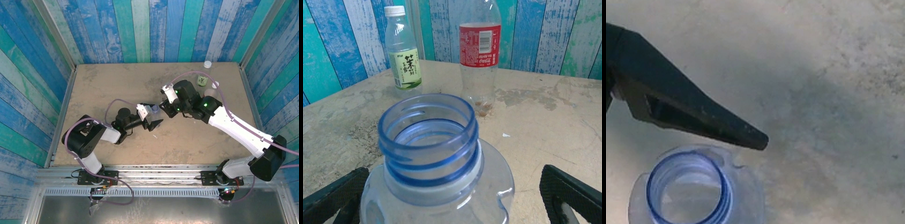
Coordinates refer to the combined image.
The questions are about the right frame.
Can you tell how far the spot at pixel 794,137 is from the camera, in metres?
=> 0.356
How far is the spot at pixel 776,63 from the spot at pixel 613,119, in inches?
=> 5.6
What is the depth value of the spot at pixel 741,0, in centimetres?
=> 40.7
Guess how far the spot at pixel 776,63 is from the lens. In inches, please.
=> 15.0
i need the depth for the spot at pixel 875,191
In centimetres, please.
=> 34.0
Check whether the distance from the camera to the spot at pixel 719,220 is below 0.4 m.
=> yes
